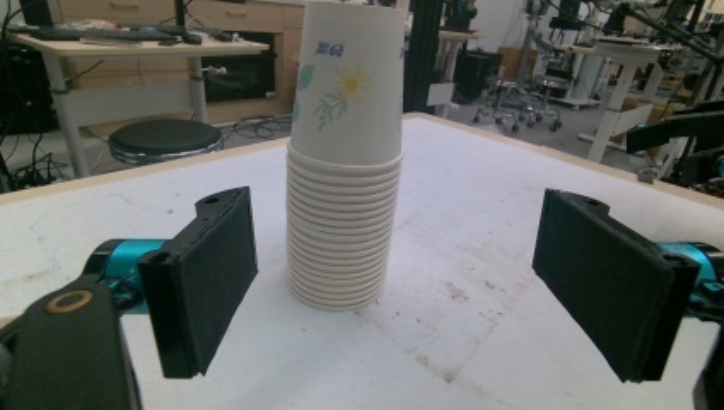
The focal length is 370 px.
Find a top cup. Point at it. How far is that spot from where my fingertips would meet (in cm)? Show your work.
Where the fingertips would meet: at (393, 229), depth: about 11.4 cm
Top cup: at (347, 105), depth: about 19.0 cm
Forward = object depth - fingertip depth = 19.0 - 11.4 = 7.6 cm
Right of the fingertips: about -1.7 cm
Down from the fingertips: about -5.8 cm
Total distance = sqrt(forward^2 + right^2 + down^2) = sqrt(7.6^2 + (-1.7)^2 + (-5.8)^2) = 9.7 cm
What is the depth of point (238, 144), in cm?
230.7
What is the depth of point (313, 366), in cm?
20.7
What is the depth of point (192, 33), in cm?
156.0
